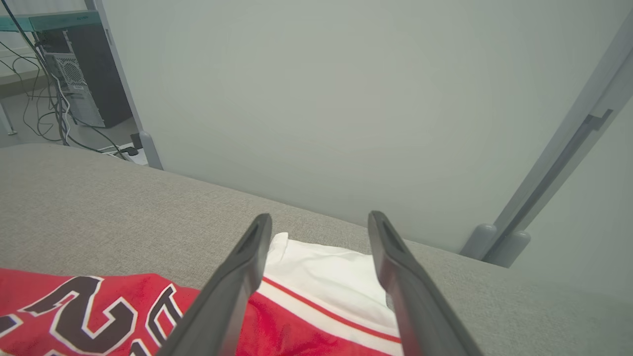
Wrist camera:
Operator: Guess how far the cushion near (x=98, y=198) is from the lens. [millimetres] Number only.
Robot: 296
Operator: Guess how far the spot at pixel (x=577, y=239) is from the lens. [millimetres] Number only.
Robot: 482
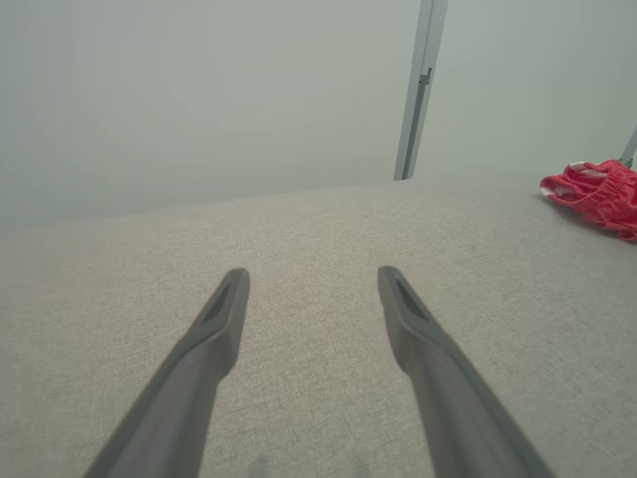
Operator: Guess how far the red shorts near (x=630, y=202) is from the lens. [millimetres] Number only.
Robot: 339
Operator: Guess how far the spot at pixel (x=460, y=219) is from the lens. [millimetres] Number only.
Robot: 369
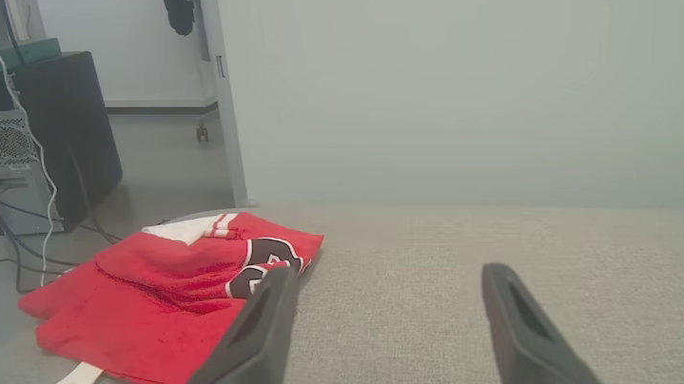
Operator: Guess how far the spot at pixel (x=459, y=148) is from the lens. [millimetres] Number only.
Robot: 813
Operator: Guess how far the black computer tower near (x=65, y=130) is from the lens. [millimetres] Number only.
Robot: 1444
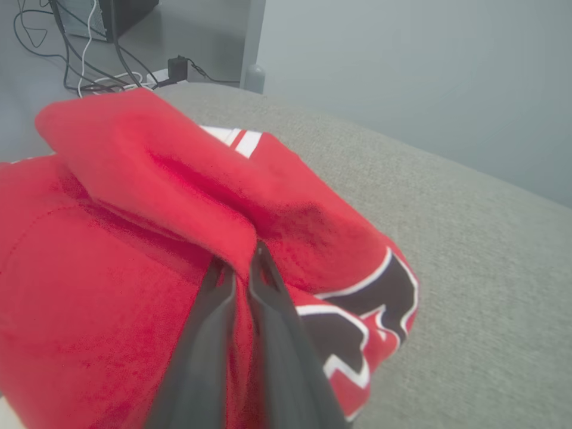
Operator: Guess how far the spot at pixel (x=478, y=237) is from the lens. [millimetres] Number only.
Robot: 216
Operator: Guess how far the spot at pixel (x=460, y=45) is from the lens. [millimetres] Number only.
Robot: 442
